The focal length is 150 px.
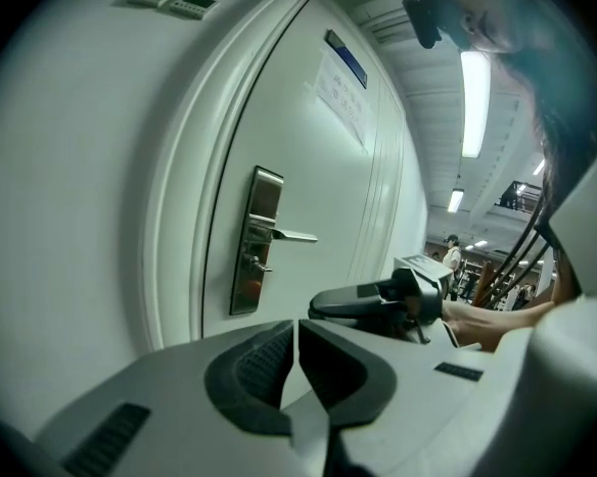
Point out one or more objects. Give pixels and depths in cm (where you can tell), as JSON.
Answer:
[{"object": "plate", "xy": [255, 242], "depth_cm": 31.1}, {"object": "paper notice", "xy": [339, 89]}]

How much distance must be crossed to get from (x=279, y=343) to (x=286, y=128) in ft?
1.290

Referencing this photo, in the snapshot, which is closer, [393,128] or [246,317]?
[246,317]

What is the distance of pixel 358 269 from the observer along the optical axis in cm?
71.5

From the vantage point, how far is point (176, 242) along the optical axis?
0.207 m

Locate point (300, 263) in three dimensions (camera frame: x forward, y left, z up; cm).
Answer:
(43.0, -0.4, -6.9)

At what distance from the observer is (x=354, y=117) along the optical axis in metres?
0.471

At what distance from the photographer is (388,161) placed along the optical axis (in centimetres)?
74.8

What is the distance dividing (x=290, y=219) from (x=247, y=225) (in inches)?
4.65

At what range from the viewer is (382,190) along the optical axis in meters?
0.740

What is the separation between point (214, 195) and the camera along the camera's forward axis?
249 mm

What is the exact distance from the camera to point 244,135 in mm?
258

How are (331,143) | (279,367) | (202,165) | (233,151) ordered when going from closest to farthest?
1. (279,367)
2. (202,165)
3. (233,151)
4. (331,143)

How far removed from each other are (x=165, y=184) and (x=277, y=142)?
0.237 metres

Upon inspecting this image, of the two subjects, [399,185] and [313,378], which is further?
[399,185]

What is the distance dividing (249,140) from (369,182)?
21.11 inches

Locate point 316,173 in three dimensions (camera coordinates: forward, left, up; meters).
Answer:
(0.402, -0.049, 0.178)

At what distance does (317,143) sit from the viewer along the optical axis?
15.07 inches
